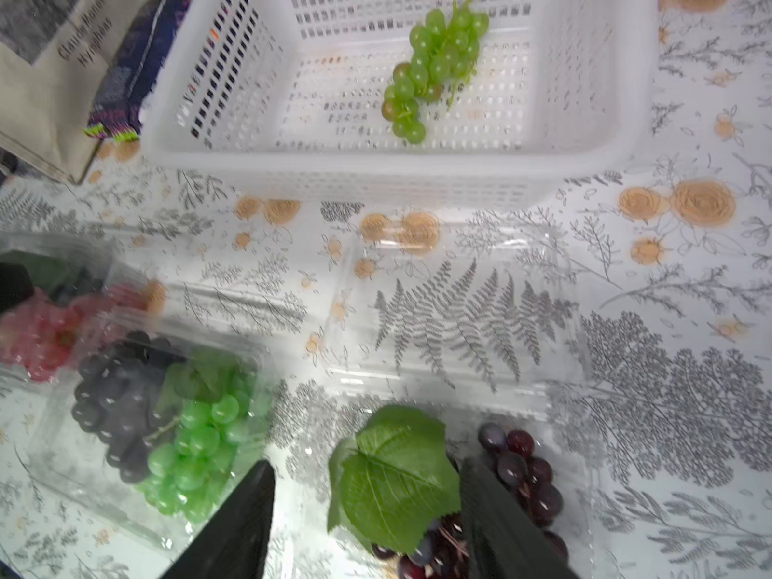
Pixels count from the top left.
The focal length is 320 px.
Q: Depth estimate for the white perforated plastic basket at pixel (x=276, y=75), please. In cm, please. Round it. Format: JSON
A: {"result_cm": 37}
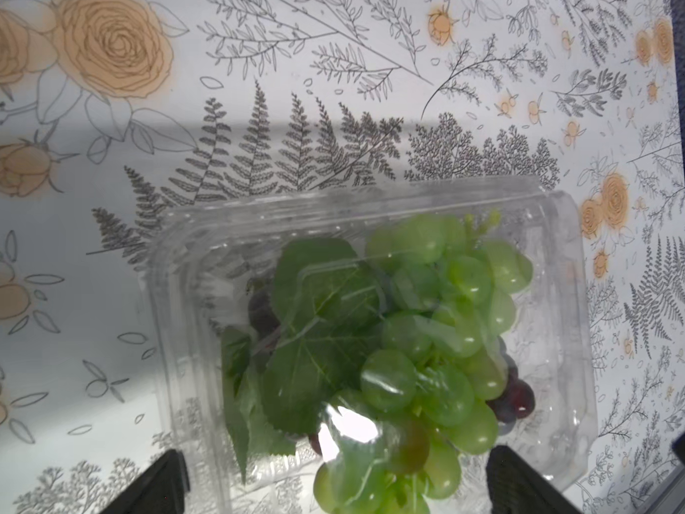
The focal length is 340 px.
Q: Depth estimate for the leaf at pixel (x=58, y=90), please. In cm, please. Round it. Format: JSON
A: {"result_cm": 12}
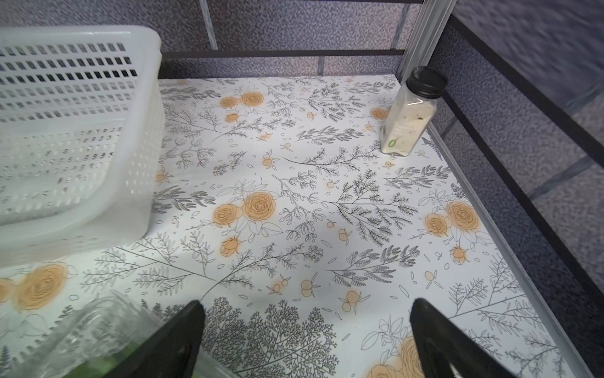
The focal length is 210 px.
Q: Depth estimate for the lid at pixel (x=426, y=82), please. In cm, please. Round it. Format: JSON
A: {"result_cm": 25}
